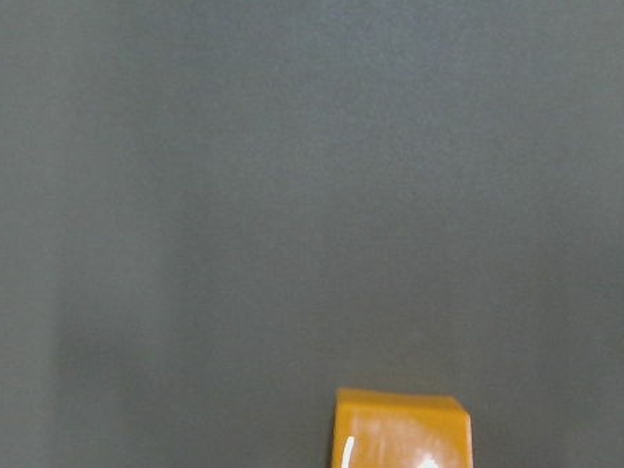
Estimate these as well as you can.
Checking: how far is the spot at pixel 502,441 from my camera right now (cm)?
16.6

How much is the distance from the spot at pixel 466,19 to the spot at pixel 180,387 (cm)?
12.6

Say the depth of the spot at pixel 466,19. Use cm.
17.2

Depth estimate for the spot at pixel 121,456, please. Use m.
0.169

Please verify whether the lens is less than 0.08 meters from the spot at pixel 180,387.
No.

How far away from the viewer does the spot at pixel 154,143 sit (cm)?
17.4

